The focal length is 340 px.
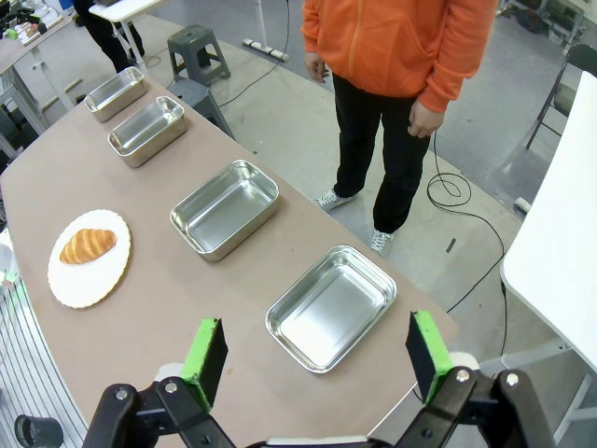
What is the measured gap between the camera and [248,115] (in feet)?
6.894

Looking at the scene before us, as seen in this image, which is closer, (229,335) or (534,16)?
(229,335)

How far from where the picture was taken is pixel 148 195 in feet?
2.207

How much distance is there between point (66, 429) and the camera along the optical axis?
554 millimetres

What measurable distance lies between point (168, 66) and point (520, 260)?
9.612 ft

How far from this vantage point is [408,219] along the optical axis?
64.52 inches

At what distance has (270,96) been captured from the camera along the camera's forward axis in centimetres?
217.5

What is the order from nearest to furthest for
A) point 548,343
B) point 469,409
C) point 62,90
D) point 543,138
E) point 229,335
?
point 469,409, point 229,335, point 548,343, point 543,138, point 62,90

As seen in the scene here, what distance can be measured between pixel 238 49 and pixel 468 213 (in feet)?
7.291

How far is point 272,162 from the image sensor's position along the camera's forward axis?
188.2 centimetres

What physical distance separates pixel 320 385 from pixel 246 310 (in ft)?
0.561

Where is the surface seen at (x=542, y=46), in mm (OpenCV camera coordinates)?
(2621, -1993, 2525)

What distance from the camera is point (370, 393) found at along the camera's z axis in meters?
0.464

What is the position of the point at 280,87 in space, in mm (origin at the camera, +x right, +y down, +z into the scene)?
(-132, -1015, 2220)

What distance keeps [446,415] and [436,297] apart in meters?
1.504

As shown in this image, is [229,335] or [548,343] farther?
[548,343]

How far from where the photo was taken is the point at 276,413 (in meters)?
0.457

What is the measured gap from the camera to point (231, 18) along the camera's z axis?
9.374ft

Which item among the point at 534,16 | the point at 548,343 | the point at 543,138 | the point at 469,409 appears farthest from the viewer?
the point at 534,16

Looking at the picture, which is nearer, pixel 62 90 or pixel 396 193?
pixel 396 193

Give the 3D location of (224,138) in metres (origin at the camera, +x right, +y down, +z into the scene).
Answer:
(-0.170, -0.211, 0.732)

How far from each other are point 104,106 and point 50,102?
9.120 ft

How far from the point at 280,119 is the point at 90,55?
2.707 meters
